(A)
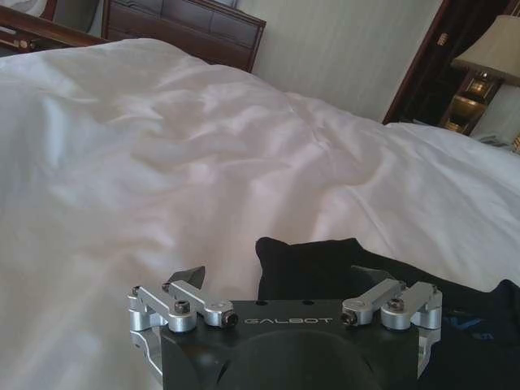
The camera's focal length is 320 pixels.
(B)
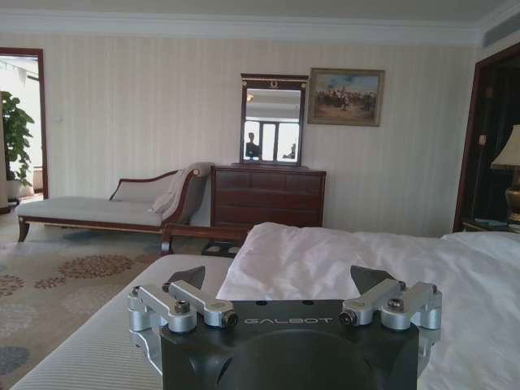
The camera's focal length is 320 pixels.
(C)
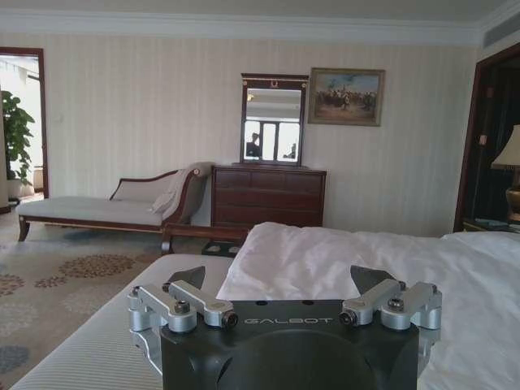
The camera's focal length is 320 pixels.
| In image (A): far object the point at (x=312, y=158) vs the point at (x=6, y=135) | The point at (x=312, y=158) |
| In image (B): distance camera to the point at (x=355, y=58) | 346 centimetres |
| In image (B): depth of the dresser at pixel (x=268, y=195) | 323 centimetres |
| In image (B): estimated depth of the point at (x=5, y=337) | 164 centimetres |
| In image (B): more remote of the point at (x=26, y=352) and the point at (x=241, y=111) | The point at (x=241, y=111) |
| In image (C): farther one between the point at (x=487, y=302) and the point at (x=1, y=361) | The point at (x=1, y=361) |
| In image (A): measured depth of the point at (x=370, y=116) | 339 centimetres |
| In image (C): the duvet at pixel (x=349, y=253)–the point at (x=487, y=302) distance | 48 centimetres |
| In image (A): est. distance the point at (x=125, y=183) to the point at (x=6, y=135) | 9 centimetres |
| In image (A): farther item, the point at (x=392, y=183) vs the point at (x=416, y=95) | The point at (x=416, y=95) |
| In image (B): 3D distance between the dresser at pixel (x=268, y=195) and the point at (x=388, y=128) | 157 centimetres |
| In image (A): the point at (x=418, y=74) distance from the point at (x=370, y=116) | 59 centimetres |
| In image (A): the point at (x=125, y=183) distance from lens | 28 centimetres |
